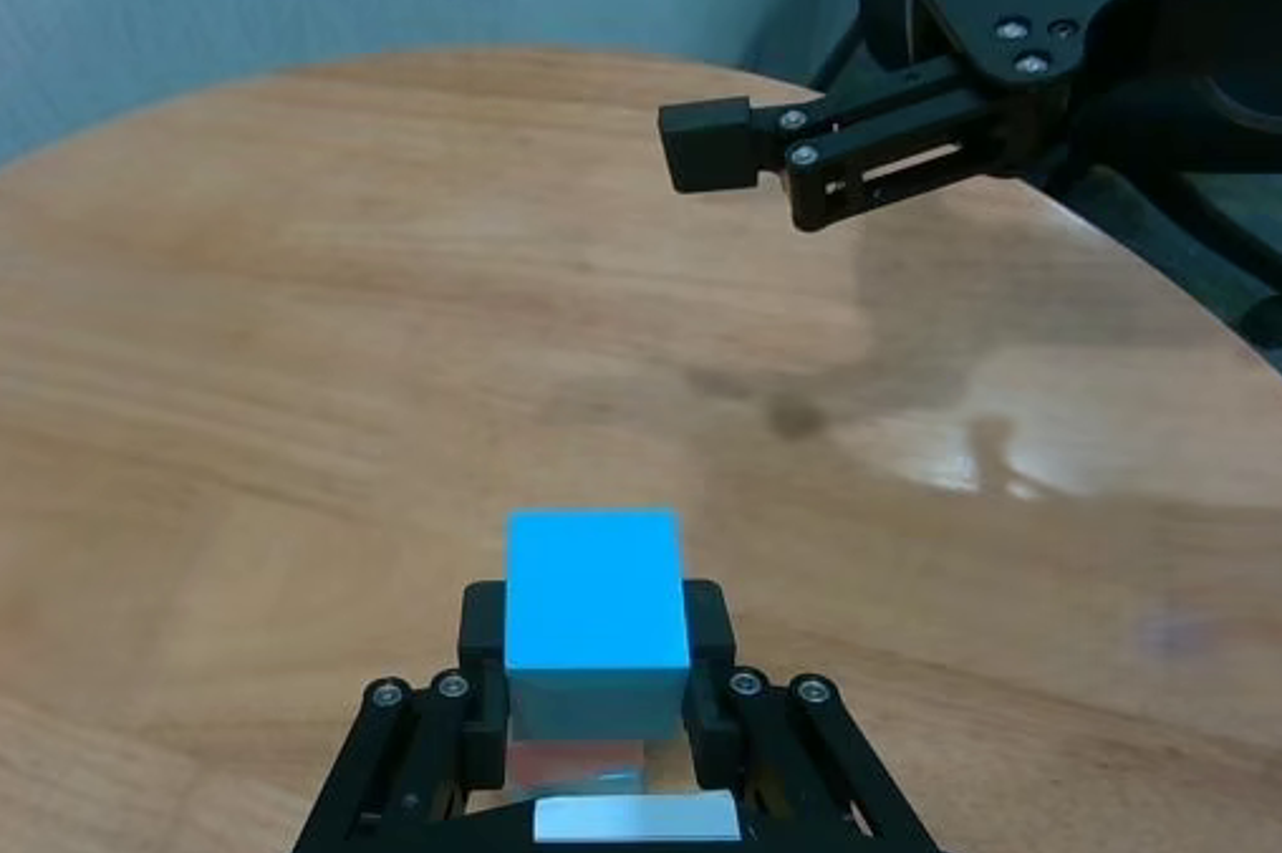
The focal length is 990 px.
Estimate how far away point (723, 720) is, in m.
0.149
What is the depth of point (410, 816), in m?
0.127
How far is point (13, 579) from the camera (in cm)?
29.7
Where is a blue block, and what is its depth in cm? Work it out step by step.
Location: (596, 627)
Opposite edges: (596, 511), (596, 738)
Size in pixels = 738 − 511 = 227 px
Actual size ≈ 3.8 cm
Distance from the camera = focal length × actual size ÷ size in pixels = 990 × 3.8 ÷ 227 = 16.6 cm
